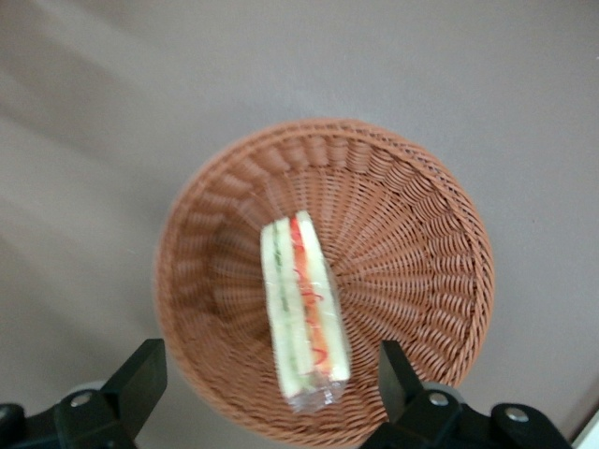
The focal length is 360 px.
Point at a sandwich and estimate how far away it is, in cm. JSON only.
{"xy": [304, 304], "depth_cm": 27.6}
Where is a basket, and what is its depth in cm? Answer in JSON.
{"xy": [412, 243], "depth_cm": 34.6}
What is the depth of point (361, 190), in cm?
34.5
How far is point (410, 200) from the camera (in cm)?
33.8
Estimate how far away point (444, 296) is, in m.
0.340
